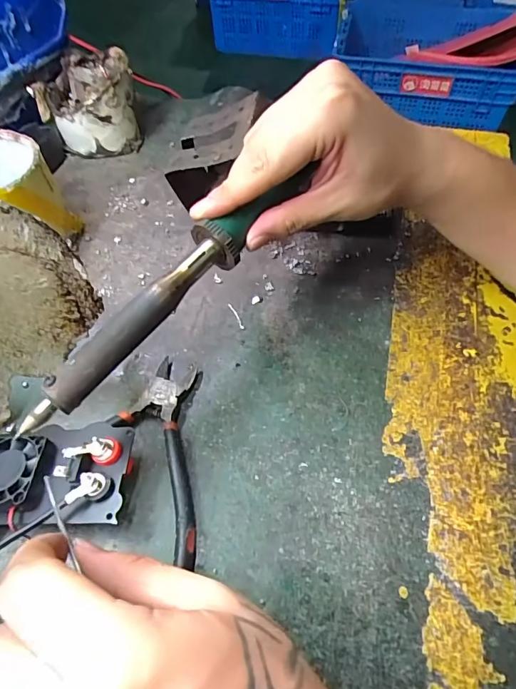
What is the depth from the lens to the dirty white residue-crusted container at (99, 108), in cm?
43.0
